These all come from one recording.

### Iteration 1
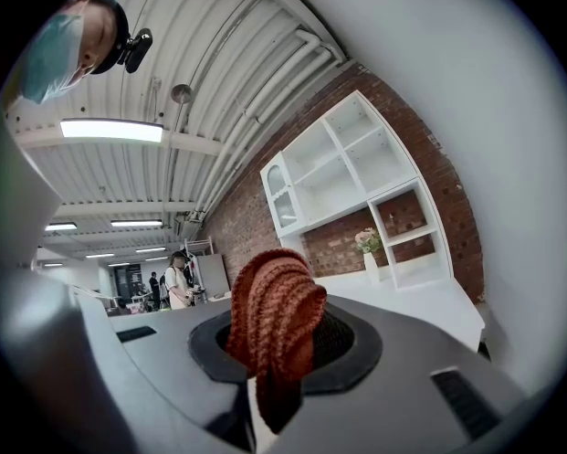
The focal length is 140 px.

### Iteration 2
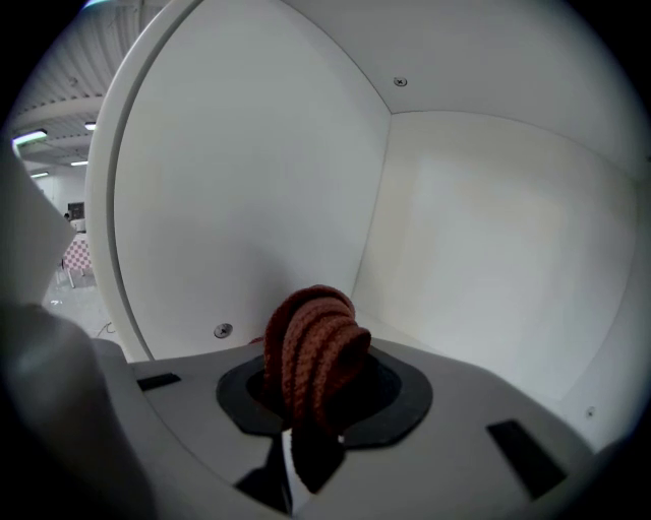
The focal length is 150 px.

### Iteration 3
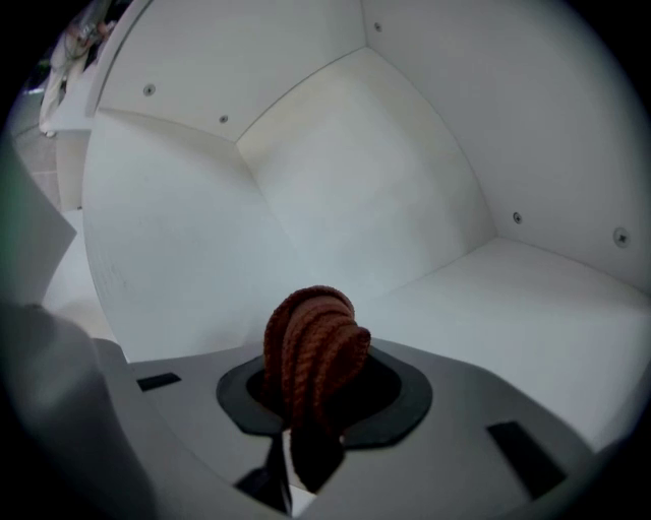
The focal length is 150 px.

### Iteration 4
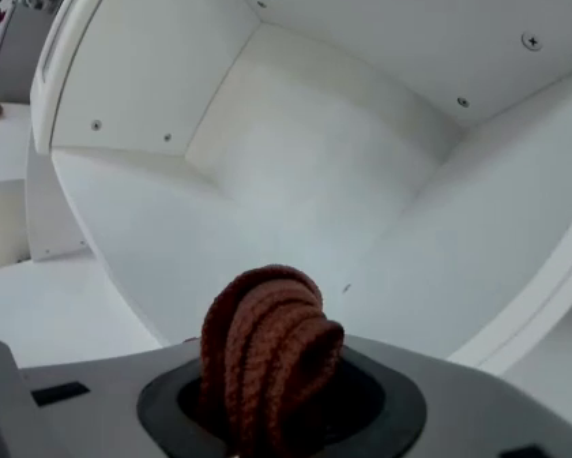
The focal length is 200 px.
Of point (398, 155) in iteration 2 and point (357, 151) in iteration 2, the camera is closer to point (357, 151) in iteration 2.
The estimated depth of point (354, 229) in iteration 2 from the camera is 17.7 centimetres.
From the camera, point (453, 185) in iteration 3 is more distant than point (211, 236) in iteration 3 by 2.3 centimetres.
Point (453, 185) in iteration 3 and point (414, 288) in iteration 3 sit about 15.6 centimetres from each other.
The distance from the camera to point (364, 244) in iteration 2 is 20.5 centimetres.
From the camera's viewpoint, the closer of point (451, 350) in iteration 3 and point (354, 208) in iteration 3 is point (451, 350) in iteration 3.
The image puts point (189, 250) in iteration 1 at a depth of 309.5 centimetres.
